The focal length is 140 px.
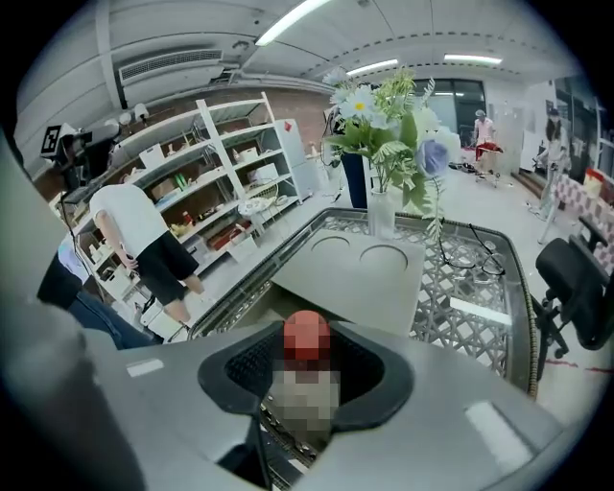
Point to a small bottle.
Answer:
[307, 338]

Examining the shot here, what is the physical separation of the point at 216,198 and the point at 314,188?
183.9 cm

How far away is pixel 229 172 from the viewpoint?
1570mm

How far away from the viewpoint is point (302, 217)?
2218mm

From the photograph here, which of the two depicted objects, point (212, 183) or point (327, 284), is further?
point (212, 183)

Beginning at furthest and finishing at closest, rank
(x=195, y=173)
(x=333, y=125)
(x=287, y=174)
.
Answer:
(x=287, y=174) → (x=195, y=173) → (x=333, y=125)

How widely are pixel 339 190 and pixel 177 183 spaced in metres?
2.598

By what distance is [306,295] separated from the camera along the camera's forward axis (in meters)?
0.220

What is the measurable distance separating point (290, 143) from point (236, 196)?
49.90 inches

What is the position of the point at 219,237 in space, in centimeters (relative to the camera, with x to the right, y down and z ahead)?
(-124.5, -14.8, 185.3)

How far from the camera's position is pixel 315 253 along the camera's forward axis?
0.293 m

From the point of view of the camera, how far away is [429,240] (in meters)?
0.292

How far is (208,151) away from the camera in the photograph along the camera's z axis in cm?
165.2

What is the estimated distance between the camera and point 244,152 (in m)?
1.705

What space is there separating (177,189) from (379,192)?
6.635 feet

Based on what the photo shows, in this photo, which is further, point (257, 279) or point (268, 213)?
point (268, 213)

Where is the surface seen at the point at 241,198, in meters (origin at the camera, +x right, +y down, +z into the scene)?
(-0.884, -0.652, 1.778)

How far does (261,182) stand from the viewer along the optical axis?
2034 mm
